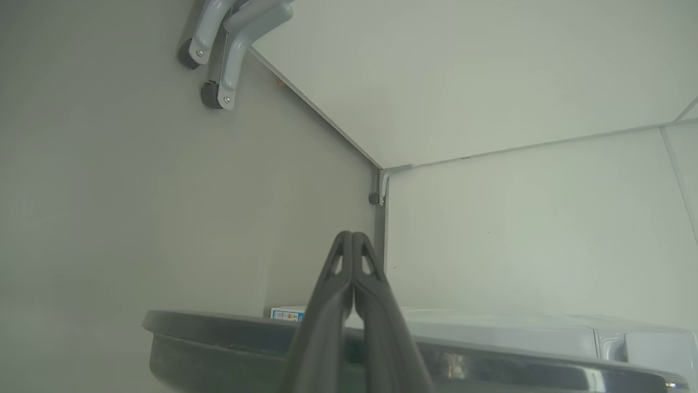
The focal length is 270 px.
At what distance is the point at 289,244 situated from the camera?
73.3 cm

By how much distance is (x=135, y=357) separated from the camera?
424mm

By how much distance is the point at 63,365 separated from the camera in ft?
1.128
